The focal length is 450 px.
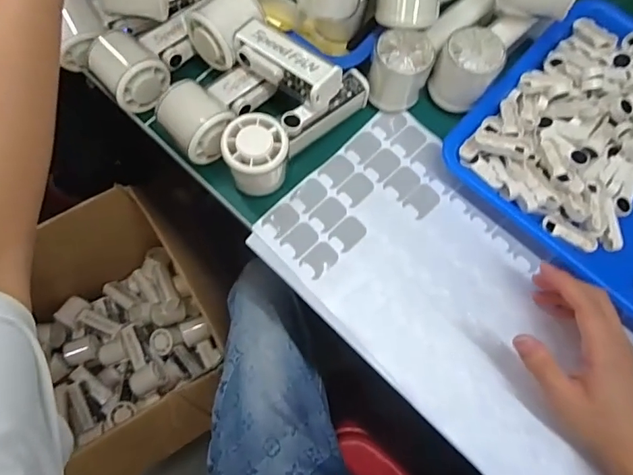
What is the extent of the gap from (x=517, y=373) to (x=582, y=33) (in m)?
0.34

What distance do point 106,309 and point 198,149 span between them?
2.577ft

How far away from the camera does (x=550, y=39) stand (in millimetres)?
466

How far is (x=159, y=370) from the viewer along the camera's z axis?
3.151 ft

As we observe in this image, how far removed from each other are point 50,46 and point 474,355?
15.82 inches

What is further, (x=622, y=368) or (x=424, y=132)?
(x=424, y=132)

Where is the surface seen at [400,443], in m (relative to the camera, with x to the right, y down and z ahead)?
(0.123, 0.302, 0.663)

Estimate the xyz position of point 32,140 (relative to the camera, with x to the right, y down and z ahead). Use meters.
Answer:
(-0.178, -0.061, 0.285)

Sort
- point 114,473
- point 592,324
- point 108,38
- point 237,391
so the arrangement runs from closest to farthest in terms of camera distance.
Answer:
1. point 592,324
2. point 108,38
3. point 237,391
4. point 114,473

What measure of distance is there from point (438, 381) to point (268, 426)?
9.96 inches

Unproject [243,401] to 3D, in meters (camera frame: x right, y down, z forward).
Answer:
(-0.092, 0.205, 0.566)

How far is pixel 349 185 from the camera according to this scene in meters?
0.44

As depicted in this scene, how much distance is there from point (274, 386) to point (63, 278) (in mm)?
651

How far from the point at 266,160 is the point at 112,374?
0.85 meters

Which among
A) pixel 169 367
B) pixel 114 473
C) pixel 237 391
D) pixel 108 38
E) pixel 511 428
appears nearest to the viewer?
pixel 511 428

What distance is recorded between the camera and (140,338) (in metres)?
1.00

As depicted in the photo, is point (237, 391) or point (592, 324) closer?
point (592, 324)

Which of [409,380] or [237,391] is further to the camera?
[237,391]

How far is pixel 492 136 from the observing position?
1.394 feet

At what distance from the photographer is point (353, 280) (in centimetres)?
41.9

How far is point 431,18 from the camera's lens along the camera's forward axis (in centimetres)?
42.2

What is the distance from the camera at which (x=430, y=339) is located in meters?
0.40

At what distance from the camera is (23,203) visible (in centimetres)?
27.5
